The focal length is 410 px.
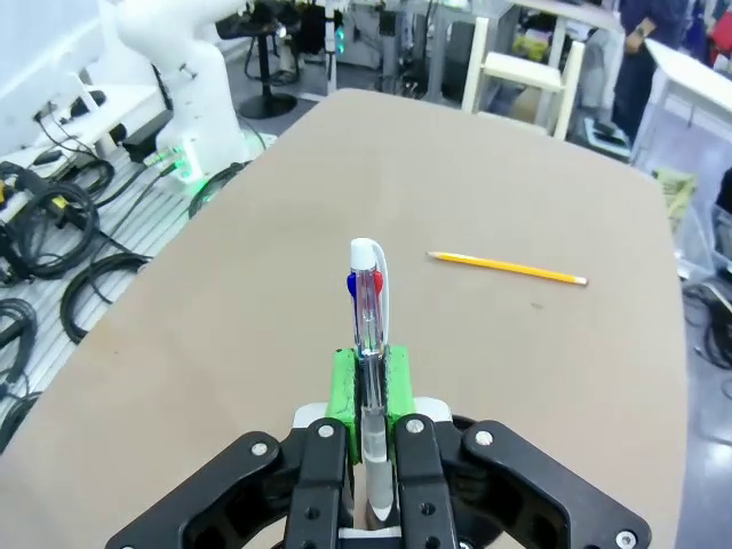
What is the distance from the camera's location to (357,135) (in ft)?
1.93

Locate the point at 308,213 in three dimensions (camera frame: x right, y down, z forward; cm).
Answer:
(-6.8, -8.2, 47.4)

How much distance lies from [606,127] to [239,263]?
1755 millimetres

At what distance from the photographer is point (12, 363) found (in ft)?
1.54

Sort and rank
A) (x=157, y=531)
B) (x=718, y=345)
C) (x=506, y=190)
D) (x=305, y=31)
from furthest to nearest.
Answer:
(x=305, y=31)
(x=718, y=345)
(x=506, y=190)
(x=157, y=531)

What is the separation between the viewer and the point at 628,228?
18.65 inches

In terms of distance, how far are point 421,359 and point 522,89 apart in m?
2.60

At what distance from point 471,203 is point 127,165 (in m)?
0.73

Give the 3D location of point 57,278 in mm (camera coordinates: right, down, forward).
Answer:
(-540, -10, 584)

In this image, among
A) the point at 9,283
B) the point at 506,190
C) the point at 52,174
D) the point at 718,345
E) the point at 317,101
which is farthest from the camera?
the point at 317,101

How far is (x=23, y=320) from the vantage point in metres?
0.51

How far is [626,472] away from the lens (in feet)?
0.91

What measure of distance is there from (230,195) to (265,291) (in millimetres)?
171

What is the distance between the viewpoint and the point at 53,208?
2.031ft

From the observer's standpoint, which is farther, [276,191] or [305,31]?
[305,31]

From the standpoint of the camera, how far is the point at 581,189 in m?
0.52

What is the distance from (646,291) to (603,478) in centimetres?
23.8

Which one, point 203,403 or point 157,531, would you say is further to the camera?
point 203,403

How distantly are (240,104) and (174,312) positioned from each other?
7.917ft

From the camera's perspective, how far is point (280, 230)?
0.46m

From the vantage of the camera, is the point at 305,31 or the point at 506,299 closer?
the point at 506,299

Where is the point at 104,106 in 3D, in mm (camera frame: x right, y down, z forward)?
(-654, -442, 823)

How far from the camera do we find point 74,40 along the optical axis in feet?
2.36
